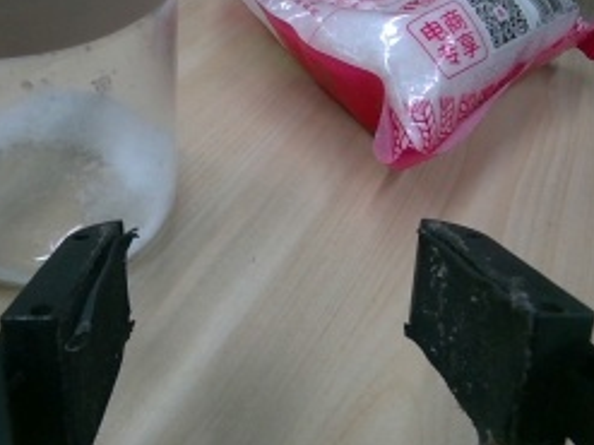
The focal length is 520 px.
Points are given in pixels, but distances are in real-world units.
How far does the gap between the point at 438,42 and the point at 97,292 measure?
0.497ft

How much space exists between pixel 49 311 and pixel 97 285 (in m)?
0.011

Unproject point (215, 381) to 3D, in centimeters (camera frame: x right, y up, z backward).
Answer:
(-2.2, -4.2, -13.7)

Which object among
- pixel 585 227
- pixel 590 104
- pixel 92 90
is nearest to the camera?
pixel 92 90

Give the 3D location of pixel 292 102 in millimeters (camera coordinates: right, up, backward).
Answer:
(-3, 50, -219)

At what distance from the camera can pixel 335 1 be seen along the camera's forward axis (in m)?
0.200

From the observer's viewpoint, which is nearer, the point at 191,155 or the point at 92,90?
the point at 92,90

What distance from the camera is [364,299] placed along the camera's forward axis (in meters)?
0.162

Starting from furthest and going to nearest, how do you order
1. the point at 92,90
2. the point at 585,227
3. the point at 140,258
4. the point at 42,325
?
1. the point at 585,227
2. the point at 140,258
3. the point at 92,90
4. the point at 42,325

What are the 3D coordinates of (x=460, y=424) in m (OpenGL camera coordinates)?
(0.042, -0.053, -0.142)

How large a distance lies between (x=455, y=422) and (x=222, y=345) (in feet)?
0.212

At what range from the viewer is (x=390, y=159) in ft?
0.589

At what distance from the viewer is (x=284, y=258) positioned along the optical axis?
0.167 meters

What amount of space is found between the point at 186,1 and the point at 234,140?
0.354ft

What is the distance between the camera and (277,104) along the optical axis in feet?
0.710

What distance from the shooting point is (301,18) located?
0.199 meters

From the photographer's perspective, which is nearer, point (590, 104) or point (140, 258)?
point (140, 258)

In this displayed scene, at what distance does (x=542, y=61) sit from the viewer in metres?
0.226

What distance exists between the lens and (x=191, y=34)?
9.46 inches

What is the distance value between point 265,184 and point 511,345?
122mm

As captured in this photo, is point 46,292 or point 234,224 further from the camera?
point 234,224

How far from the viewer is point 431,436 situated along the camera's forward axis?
139 millimetres
